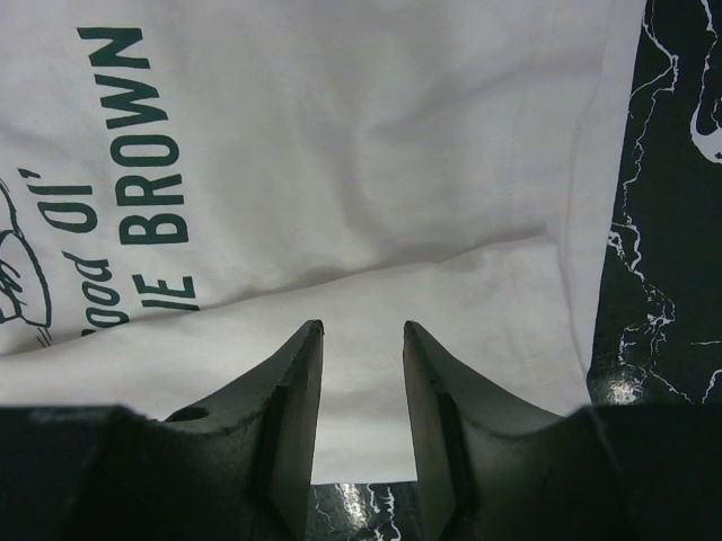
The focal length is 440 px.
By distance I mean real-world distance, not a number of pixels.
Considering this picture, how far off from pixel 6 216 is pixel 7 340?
0.071m

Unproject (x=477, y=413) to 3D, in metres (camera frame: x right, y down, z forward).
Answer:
(0.019, 0.023, 0.075)

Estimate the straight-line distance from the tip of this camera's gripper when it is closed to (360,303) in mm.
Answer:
64

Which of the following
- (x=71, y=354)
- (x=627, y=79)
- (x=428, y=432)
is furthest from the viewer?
(x=71, y=354)

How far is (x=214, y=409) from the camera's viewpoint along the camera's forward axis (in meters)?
0.077

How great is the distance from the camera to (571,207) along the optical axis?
7.60 inches

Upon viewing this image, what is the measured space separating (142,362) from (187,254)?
0.070 metres

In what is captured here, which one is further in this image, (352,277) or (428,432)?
(352,277)

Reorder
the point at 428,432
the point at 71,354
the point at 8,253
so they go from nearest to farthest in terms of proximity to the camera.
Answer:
1. the point at 428,432
2. the point at 8,253
3. the point at 71,354

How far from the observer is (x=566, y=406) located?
9.06 inches

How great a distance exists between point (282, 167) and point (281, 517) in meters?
0.144

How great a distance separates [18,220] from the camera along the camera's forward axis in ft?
0.656

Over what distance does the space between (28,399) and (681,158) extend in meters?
0.344

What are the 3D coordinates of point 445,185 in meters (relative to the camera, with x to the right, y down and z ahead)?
(0.035, -0.039, 0.192)

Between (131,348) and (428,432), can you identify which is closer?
(428,432)

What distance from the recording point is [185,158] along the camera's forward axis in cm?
18.8

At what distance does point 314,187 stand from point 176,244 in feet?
0.229

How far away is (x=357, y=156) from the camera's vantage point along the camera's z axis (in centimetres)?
18.9

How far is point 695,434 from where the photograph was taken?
0.108ft

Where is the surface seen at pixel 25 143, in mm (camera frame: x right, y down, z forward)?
(-145, -56, 186)

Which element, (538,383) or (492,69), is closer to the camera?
(492,69)

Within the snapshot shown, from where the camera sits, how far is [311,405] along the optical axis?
12.2 cm

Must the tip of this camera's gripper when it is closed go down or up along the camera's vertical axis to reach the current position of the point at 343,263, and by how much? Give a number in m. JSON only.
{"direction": "up", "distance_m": 0.025}

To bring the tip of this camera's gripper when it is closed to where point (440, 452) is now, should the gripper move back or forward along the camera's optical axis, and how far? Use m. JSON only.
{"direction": "back", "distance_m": 0.071}

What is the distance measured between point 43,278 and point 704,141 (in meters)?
0.305

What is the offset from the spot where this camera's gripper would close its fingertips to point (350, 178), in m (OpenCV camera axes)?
(-0.005, -0.061, 0.042)

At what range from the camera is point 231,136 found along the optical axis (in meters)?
0.185
